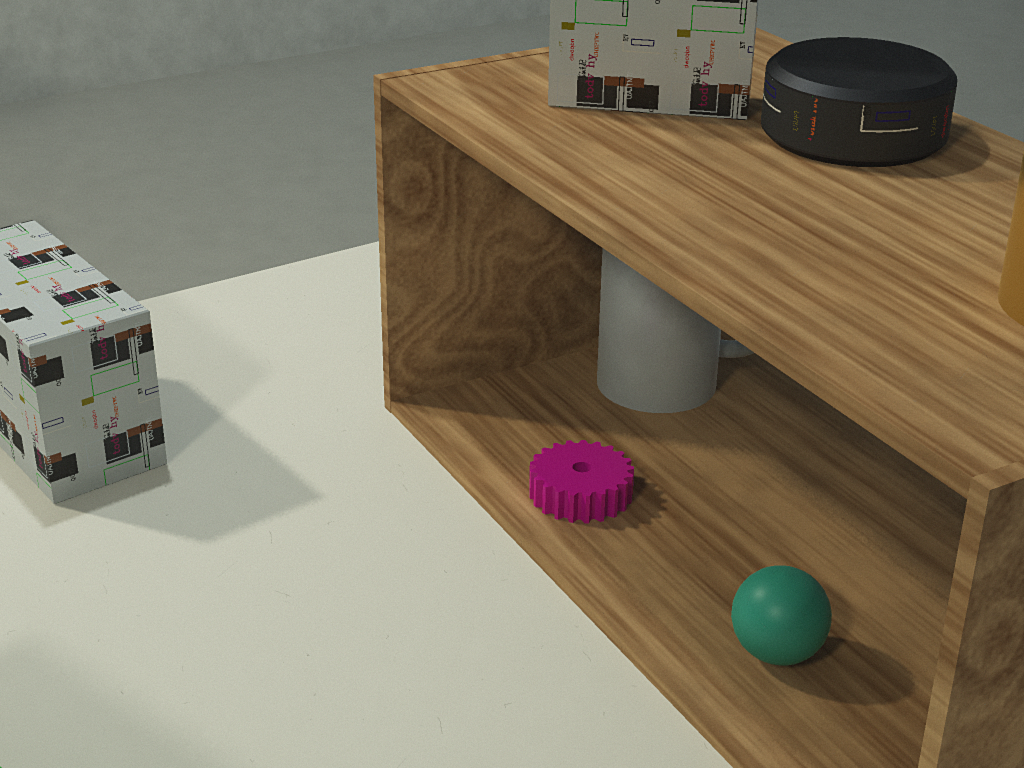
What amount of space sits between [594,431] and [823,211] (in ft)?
0.792

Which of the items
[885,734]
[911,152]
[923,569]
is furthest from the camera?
[923,569]

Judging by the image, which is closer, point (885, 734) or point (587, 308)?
point (885, 734)

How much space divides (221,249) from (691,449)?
2459mm

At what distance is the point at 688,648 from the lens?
2.267 ft

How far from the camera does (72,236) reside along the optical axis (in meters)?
3.225

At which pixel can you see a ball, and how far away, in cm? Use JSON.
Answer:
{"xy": [781, 615], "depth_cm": 65.7}

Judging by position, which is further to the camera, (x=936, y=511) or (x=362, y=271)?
(x=362, y=271)

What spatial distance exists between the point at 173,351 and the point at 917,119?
47.1 centimetres

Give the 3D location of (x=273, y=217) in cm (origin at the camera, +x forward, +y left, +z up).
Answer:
(332.1, 50.5, 35.3)

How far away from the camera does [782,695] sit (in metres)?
0.665

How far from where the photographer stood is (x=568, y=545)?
758mm

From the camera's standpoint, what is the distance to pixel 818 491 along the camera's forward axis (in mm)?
802

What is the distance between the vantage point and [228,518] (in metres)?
0.789

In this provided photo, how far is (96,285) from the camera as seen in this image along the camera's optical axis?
0.810 m

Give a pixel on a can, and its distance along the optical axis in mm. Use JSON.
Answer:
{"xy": [858, 101], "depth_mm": 672}

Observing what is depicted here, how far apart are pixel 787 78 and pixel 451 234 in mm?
226

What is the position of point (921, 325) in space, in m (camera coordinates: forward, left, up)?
(0.558, -0.146, 0.021)

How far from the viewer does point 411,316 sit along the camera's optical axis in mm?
859
